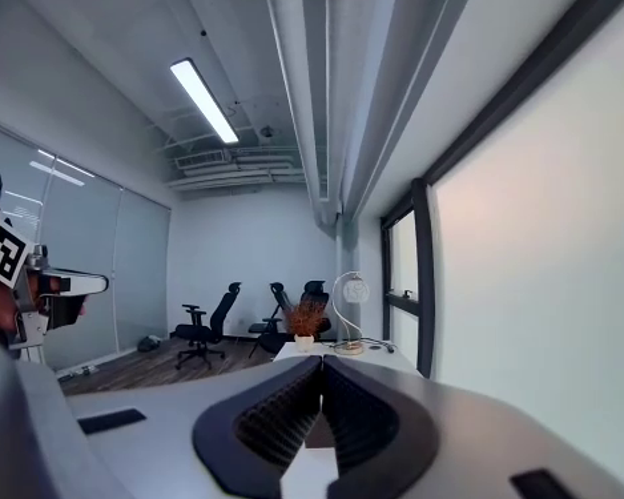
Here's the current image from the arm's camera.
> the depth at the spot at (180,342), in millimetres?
About 2896 mm.
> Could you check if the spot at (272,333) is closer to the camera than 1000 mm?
No.
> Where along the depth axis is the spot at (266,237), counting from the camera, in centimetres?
Depth: 337.2 cm.
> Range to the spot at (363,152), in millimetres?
Roughly 1357 mm.
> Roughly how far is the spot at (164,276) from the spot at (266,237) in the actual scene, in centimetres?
They're about 200.3 cm apart.
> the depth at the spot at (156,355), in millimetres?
Looks like 2262 mm.
